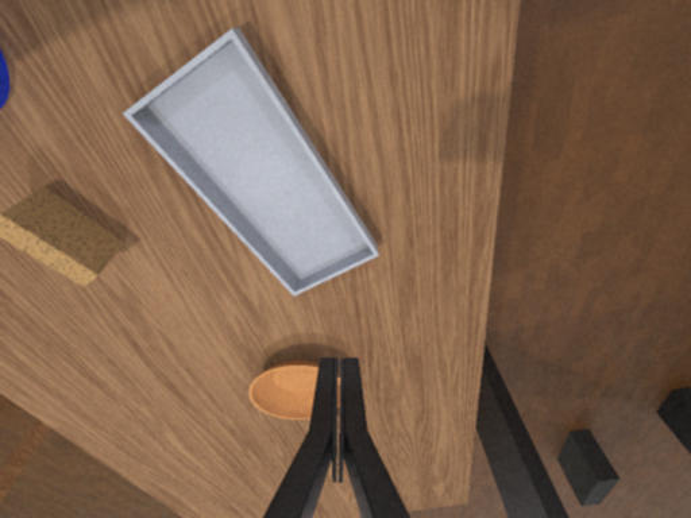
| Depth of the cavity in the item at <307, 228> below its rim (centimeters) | 1.6 cm |
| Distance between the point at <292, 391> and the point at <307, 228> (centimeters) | 26.2 cm |
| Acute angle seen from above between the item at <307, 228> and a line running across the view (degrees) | 60° |
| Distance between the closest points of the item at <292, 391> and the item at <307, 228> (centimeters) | 9.8 cm |
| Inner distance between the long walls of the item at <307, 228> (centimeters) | 8.9 cm |
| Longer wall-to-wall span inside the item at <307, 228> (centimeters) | 19.5 cm |
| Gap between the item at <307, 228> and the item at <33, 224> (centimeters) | 10.4 cm |
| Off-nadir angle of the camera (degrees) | 37° |
